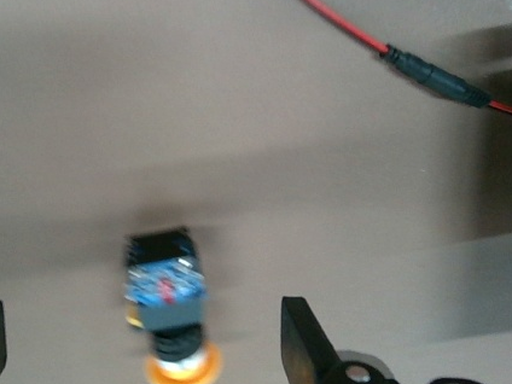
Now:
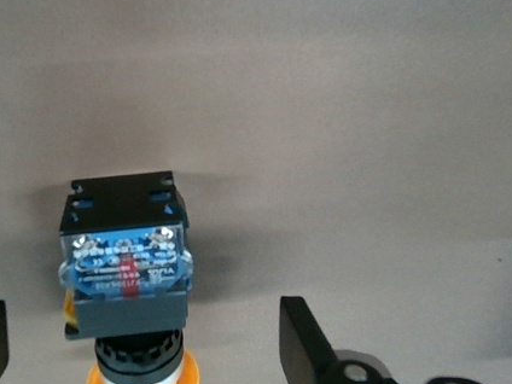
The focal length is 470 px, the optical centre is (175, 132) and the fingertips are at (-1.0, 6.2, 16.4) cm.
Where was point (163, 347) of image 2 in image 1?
[191, 335]
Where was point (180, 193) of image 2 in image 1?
[193, 239]
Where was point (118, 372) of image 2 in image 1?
[164, 353]
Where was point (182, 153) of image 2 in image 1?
[193, 214]
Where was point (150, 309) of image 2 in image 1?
[180, 310]
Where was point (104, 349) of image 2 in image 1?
[154, 338]
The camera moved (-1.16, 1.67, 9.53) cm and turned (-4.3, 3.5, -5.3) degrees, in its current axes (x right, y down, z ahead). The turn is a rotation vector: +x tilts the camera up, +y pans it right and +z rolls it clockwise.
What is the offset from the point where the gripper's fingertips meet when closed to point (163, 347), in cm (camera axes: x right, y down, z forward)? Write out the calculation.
Same point in image 1: (191, 335)
Lens distortion: small
With the camera's turn undone = (191, 335) rotated by (4.3, -3.5, 5.3) degrees = (146, 294)
Parallax in y = 294 − 347 = -53 px
Pixels from centre = 294 − 132 = 162 px
Depth = (focal length × move down − pixels from centre × move ahead) ÷ parallax = (470 × 1.67 − 162 × 9.53) ÷ (-53) = (784.9 − 1543.86) ÷ (-53) = -758.96 ÷ (-53) = 14.3 cm
Right of the camera = (x − centre x) × depth ÷ focal length = (163 − 175) × 14.3 ÷ 470 = -0.4 cm
Down from the camera = (y − centre y) × depth ÷ focal length = (347 − 132) × 14.3 ÷ 470 = 6.5 cm
Offset = (right, down, depth) − fingertips = (-0.4, 6.5, 14.3) − (-1.0, 6.2, 16.4) = (0.6, 0.3, -2.1) cm
Between the fingers? yes
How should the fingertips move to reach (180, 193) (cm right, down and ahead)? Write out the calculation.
Same point in image 1: (193, 239)
Lens distortion: small
With the camera's turn undone = (193, 239) rotated by (4.3, -3.5, 5.3) degrees = (156, 202)
Parallax in x = 156 − 180 = -24 px
Pixels from centre = 156 − 175 = -19 px
Depth = (focal length × move right − pixels from centre × move ahead) ÷ parallax = (470 × (-1.16) − (-19) × 9.53) ÷ (-24) = (-545.2 − (-181.07)) ÷ (-24) = -364.13 ÷ (-24) = 15.2 cm
Right of the camera = (x − centre x) × depth ÷ focal length = (180 − 175) × 15.2 ÷ 470 = 0.2 cm
Down from the camera = (y − centre y) × depth ÷ focal length = (193 − 132) × 15.2 ÷ 470 = 2.0 cm
Offset = (right, down, depth) − fingertips = (0.2, 2.0, 15.2) − (-1.0, 6.2, 16.4) = (1.2, -4.2, -1.2) cm
Between the fingers? no
